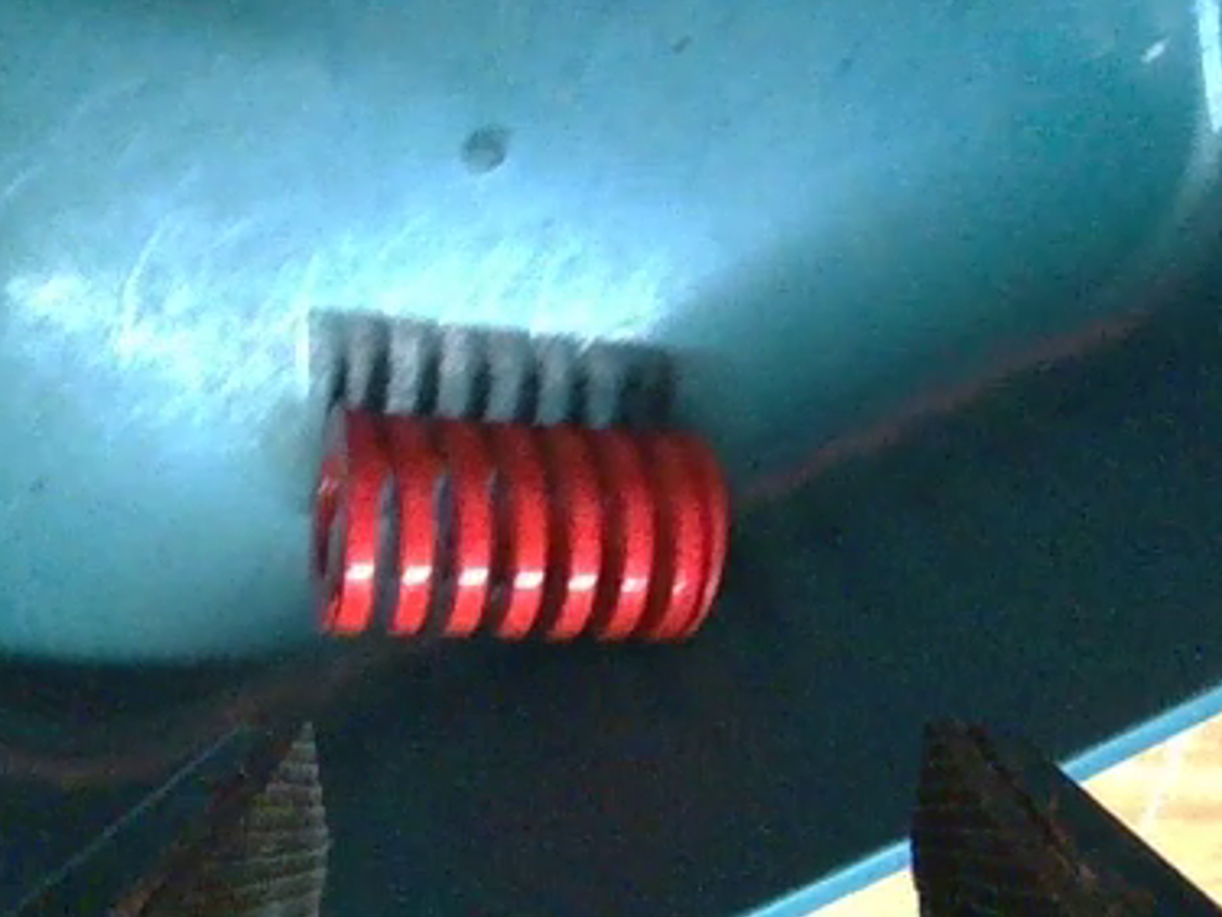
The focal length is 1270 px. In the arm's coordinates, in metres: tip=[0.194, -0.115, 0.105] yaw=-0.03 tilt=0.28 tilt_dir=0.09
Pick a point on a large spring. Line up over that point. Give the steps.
Large spring: pixel (456, 528)
Going straight down, the gripper lands at: (437, 325)
Gap right in the image ≈ -0.002 m
Gap up in the image ≈ -0.017 m
Image right, in the arm's axes = (cos(yaw), sin(yaw)) = (cos(-0.03), sin(-0.03)) = (1.000, -0.030)
Image up, in the arm's axes = (-sin(yaw), cos(yaw)) = (0.030, 1.000)
Move = gap right × image right + gap up × image up = -0.002 × (1.000, -0.030) + (-0.017) × (0.030, 1.000) = (-0.003, -0.017) m
Target = tip + move = (0.194, -0.115) + (-0.003, -0.017) = (0.191, -0.132) m
Distance to move = √((-0.003)² + (-0.017)²) = 0.017 m
Already lined up (within 0.02 m)? 0.017 < 0.02, so yes
